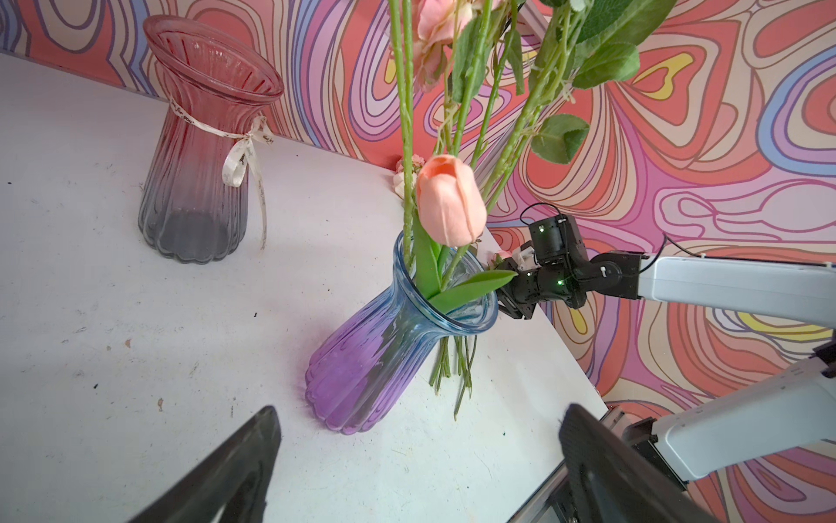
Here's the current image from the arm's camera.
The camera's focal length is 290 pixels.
1. If the rule is 'grab the red-to-grey vase at x=203, y=149 unless it is farther from the camera than the peach tulip at x=450, y=199', should the red-to-grey vase at x=203, y=149 be grabbed?
no
2. If the two objects were slid sideways until they lined up along the camera's line of sight, which would be blocked from view, the peach tulip at x=450, y=199 or the red-to-grey vase at x=203, y=149?
the red-to-grey vase
3. Held up as a printed transparency and seen from its printed side, which side of the red-to-grey vase at x=203, y=149 would the peach tulip at x=450, y=199 be on, left or right?
right
4. A list of the two items meant to run from left to right was accidentally written right to left. Which item heads that mistaken list, the peach tulip at x=450, y=199 or the red-to-grey vase at x=203, y=149?
the peach tulip
